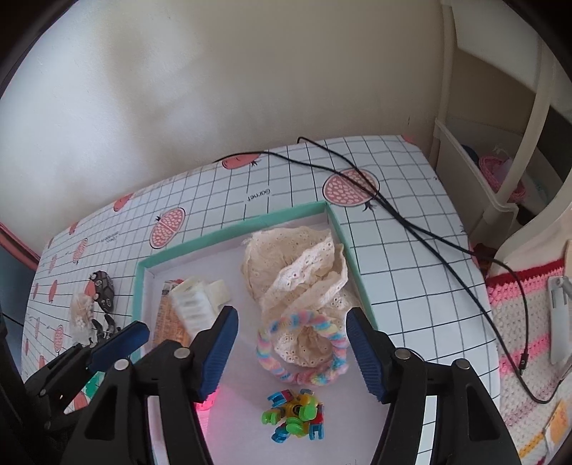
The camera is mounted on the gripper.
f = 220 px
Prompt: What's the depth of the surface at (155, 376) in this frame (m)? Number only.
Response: 0.061

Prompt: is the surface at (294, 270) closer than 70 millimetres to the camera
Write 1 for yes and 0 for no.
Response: 0

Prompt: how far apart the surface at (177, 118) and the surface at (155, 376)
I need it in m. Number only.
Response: 0.419

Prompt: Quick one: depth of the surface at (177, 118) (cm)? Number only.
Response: 31.5

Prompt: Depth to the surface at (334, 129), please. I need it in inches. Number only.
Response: 13.7

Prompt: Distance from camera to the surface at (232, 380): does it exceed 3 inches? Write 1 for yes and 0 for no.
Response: 1

